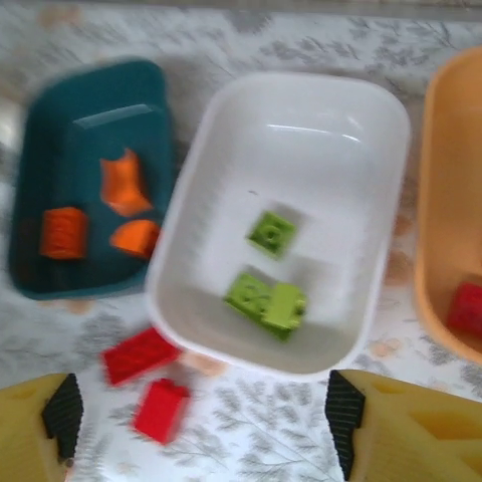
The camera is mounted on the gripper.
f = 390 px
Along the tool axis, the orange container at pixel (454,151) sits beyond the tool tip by 10.5 inches.
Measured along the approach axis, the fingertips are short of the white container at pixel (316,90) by 11.5 inches.
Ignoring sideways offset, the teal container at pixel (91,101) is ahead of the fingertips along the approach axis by 15.7 inches.
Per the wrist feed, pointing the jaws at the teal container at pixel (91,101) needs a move up.
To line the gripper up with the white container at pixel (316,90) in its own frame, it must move 1.8 inches up.
